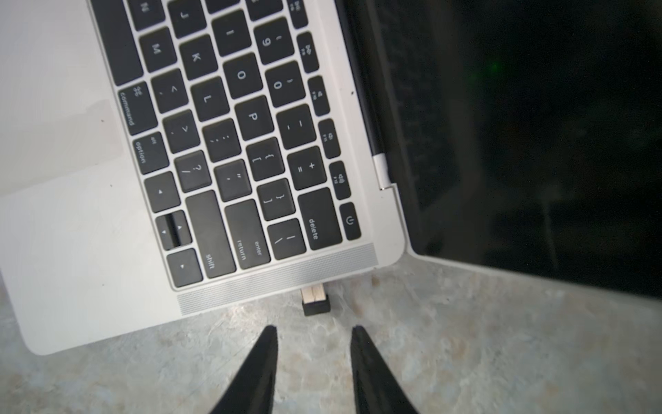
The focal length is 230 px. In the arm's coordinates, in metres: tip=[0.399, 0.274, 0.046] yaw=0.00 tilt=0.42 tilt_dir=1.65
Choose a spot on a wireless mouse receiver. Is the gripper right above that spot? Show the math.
Wireless mouse receiver: at (316, 302)
Where the gripper would land: (320, 306)
Offset right in the picture ~ -0.002 m
Offset up in the picture ~ 0.002 m
Picture right, in the arm's axes = (cos(yaw), sin(yaw)) = (cos(0.00), sin(0.00)) = (1.000, 0.000)
Picture up, in the arm's axes = (-sin(yaw), cos(yaw)) = (0.000, 1.000)
Move = offset right * picture right + offset up * picture up = -0.002 * (1.000, 0.000) + 0.002 * (0.000, 1.000) = (-0.002, 0.002) m
Goal = tip + move = (0.399, 0.274) + (-0.002, 0.002) = (0.397, 0.276) m
Length of the move = sqrt((-0.002)**2 + 0.002**2) = 0.003 m
Lined up (within 0.02 m)? 0.003 < 0.02, so yes
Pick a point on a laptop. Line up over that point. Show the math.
Laptop: at (71, 214)
Where the gripper would land: (320, 306)
Offset right in the picture ~ -0.131 m
Offset up in the picture ~ 0.045 m
Picture right, in the arm's axes = (cos(yaw), sin(yaw)) = (cos(0.00), sin(0.00)) = (1.000, 0.000)
Picture up, in the arm's axes = (-sin(yaw), cos(yaw)) = (0.000, 1.000)
Move = offset right * picture right + offset up * picture up = -0.131 * (1.000, 0.000) + 0.045 * (0.000, 1.000) = (-0.131, 0.045) m
Goal = tip + move = (0.399, 0.274) + (-0.131, 0.045) = (0.268, 0.319) m
Length of the move = sqrt((-0.131)**2 + 0.045**2) = 0.139 m
Lined up before moving (within 0.02 m)? 0.139 >= 0.02, so no
